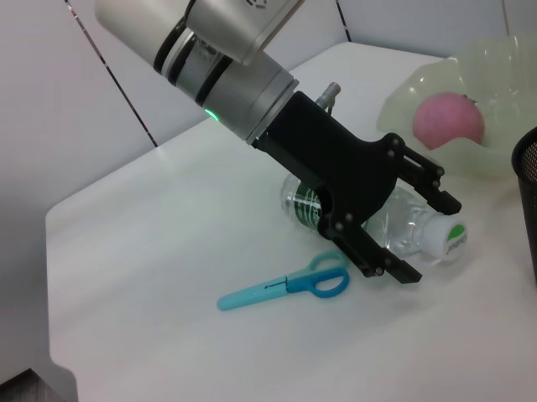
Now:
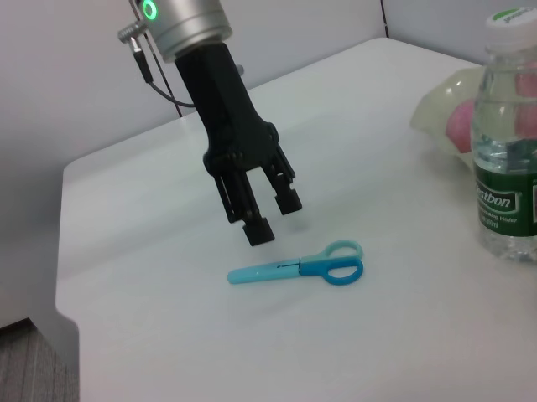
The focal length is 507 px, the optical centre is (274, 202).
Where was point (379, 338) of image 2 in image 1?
[372, 347]
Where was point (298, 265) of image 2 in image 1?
[285, 282]
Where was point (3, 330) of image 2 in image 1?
[10, 382]
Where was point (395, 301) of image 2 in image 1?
[383, 306]
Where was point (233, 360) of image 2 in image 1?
[231, 389]
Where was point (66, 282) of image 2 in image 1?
[58, 331]
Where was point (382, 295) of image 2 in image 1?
[370, 302]
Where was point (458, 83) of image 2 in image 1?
[421, 79]
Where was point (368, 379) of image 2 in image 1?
[365, 390]
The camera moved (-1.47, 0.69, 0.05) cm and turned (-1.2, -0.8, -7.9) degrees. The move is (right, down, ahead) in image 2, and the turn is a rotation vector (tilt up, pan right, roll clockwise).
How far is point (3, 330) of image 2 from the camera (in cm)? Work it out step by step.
Same point in image 1: (10, 382)
Lens distortion: small
Without the rotation = (10, 382) rotated by (1.2, 0.8, 7.9) degrees = (-1, 332)
Parallax in x = -1 - 3 = -4 px, too small to triangulate
Depth ≈ 182.9 cm
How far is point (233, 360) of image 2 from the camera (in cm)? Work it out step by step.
Same point in image 1: (231, 389)
Lens distortion: small
Without the rotation = (231, 389) rotated by (1.2, 0.8, 7.9) degrees = (214, 370)
Parallax in x = 214 - 233 = -19 px
Pixels from centre = 214 - 274 = -60 px
Depth = (focal length * move right - pixels from centre * move ahead) / parallax = (507 * (-1.47) - (-60) * 0.05) / (-19) = (-745.29 - (-3)) / (-19) = -742.29 / (-19) = 39.1 cm
